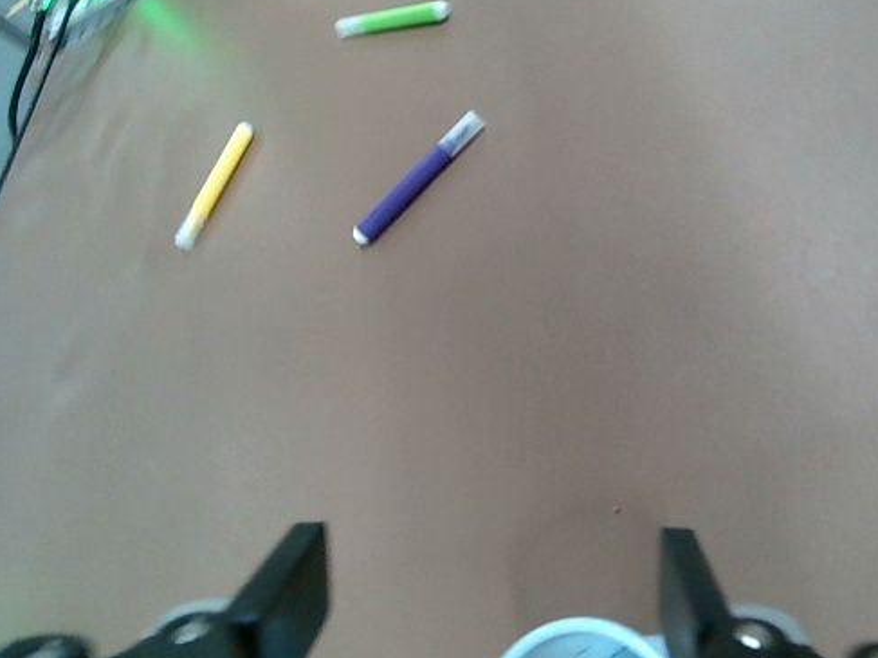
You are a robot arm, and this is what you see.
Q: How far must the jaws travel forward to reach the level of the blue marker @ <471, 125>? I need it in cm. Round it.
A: 39 centimetres
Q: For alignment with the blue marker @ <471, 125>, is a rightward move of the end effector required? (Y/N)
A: N
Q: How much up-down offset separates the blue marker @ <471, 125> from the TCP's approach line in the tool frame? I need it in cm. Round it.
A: 15 centimetres up
